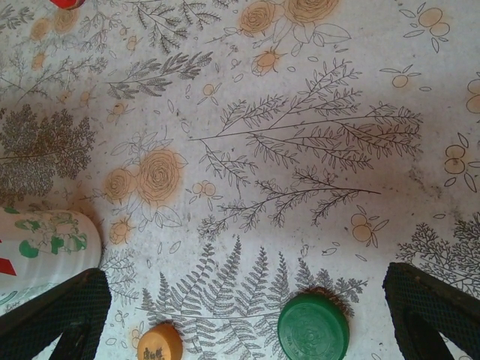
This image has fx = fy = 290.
[request] If I exchange the positions of the green cap near (312, 329) and the orange cap near (162, 341), which way does the orange cap near (162, 341) travel in this photo, right or left?
[reply] right
[request] A speaker who always confuses left and right asks for 'the right one' of the white bottle near (47, 247) and the orange cap near (162, 341) in this picture. Which do they actually want, the white bottle near (47, 247) or the orange cap near (162, 341)?
[reply] the white bottle
[request] A person stands across from the camera looking straight at it. To that person, is the green cap near (312, 329) on the left or right side of the white bottle near (47, 247)?
[reply] left
